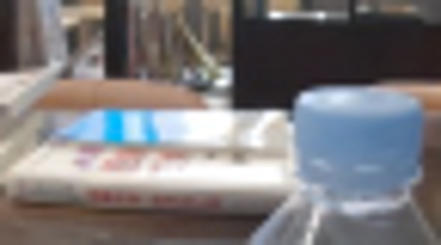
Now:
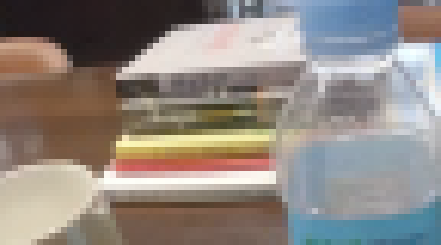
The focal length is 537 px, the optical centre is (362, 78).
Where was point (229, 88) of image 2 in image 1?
out of view
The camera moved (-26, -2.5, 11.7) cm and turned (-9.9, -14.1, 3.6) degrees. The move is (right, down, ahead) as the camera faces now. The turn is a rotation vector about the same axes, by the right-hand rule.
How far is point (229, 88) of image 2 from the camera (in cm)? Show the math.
Match in image 1: out of view, so can't triangulate
Depth ≈ 41.9 cm
